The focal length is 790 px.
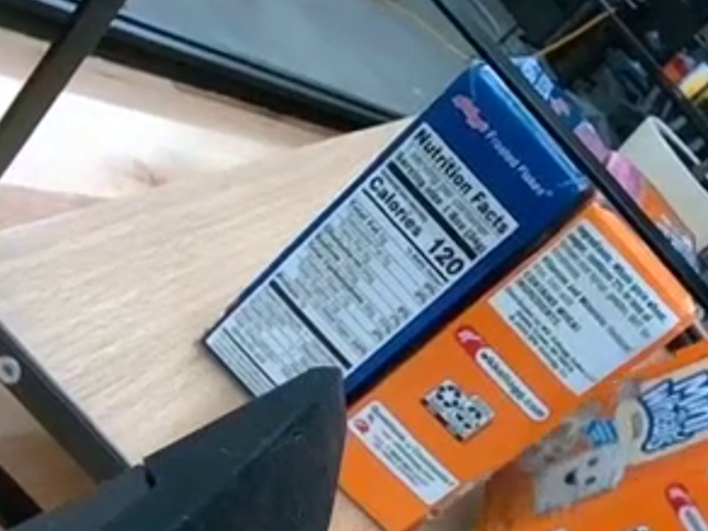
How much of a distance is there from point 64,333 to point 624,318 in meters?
0.14

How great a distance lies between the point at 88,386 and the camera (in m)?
0.21

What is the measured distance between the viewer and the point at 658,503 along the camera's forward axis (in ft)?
0.69

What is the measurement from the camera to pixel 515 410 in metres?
0.21

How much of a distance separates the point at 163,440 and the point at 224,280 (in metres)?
0.07

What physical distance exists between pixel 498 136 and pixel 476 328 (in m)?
0.05

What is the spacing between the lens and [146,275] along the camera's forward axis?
253mm

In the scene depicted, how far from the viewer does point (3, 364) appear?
21.1 cm

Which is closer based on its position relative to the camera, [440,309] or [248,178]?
[440,309]

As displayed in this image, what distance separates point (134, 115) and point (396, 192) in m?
0.25

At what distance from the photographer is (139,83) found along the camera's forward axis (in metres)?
0.43

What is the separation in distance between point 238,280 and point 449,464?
0.10 metres

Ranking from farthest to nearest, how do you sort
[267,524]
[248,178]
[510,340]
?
[248,178] > [510,340] > [267,524]

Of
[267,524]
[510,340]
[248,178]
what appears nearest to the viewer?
[267,524]

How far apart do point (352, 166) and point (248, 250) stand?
0.11 meters

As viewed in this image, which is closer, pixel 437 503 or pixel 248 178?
pixel 437 503

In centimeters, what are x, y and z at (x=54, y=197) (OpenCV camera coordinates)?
(-11.8, -2.7, 34.0)

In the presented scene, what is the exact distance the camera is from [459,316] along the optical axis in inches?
8.00

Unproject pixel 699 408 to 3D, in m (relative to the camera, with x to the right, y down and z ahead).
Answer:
(0.100, 0.042, 0.216)

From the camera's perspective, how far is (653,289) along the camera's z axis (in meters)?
0.18

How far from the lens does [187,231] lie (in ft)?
0.92

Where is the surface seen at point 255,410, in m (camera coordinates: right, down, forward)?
(-0.011, 0.017, 0.093)
